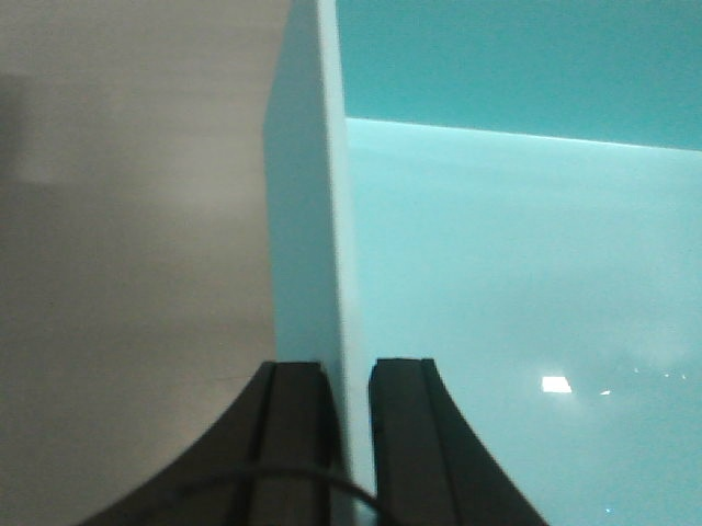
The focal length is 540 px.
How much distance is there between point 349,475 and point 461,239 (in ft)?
0.51

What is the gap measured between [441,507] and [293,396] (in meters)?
0.04

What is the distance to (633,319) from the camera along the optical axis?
0.24 meters

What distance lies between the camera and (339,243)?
0.11m

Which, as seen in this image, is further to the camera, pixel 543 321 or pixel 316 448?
pixel 543 321

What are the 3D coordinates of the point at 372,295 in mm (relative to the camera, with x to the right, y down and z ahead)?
(15, 24, 233)

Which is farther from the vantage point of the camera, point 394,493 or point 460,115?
point 460,115

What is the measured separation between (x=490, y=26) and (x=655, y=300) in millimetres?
139

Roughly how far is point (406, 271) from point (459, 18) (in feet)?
0.34

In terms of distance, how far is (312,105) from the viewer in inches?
5.36

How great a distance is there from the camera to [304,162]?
0.15 m

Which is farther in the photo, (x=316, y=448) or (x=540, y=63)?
(x=540, y=63)

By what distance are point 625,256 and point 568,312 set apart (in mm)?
39

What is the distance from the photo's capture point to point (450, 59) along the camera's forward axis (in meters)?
0.23

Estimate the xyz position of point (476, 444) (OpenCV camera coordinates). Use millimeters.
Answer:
(21, 31, 83)

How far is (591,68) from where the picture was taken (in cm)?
23.3

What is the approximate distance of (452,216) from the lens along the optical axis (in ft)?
0.77

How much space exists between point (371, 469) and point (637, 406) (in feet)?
0.61

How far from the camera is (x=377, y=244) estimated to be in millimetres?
234

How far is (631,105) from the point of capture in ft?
0.80

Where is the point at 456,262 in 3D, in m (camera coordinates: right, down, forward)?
(0.051, 0.010, 0.230)
